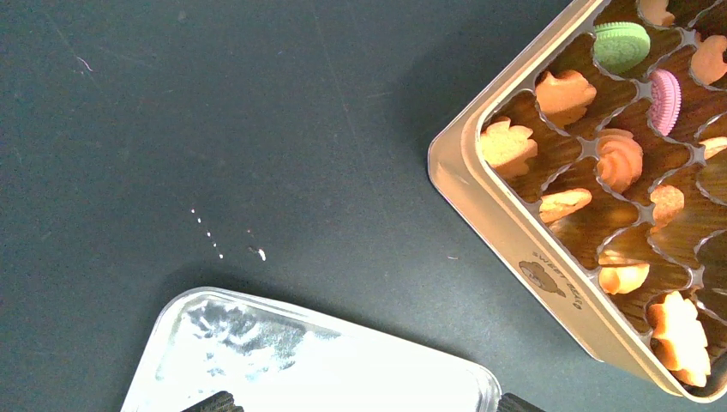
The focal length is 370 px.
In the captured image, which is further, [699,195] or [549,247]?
[699,195]

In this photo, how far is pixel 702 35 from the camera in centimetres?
21.0

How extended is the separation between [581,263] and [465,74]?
0.122 m

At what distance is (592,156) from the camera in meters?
0.171

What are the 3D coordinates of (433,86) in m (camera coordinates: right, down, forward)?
(0.038, -0.071, 0.214)

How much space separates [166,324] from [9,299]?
7.0 cm

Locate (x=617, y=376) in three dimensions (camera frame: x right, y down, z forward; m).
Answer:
(0.158, 0.105, 0.232)

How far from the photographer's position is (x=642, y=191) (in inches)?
7.46

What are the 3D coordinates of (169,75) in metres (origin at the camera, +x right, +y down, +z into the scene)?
(-0.099, -0.067, 0.186)

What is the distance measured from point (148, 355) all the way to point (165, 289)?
3.1 centimetres

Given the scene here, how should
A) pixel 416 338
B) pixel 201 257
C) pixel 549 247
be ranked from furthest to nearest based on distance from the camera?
pixel 416 338 → pixel 201 257 → pixel 549 247

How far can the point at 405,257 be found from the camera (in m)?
0.207

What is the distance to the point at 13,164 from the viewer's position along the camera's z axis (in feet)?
0.561

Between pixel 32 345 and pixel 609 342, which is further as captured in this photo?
pixel 609 342

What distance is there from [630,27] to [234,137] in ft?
0.680

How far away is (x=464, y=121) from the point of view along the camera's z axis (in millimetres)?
169

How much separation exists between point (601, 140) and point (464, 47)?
0.301ft

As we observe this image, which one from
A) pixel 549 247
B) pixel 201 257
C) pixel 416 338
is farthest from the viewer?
pixel 416 338

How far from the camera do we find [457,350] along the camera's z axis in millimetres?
211

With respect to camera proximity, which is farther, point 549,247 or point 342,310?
point 342,310

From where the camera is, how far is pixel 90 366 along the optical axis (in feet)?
0.570

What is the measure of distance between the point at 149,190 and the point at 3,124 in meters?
0.069

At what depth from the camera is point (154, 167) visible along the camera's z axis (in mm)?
183
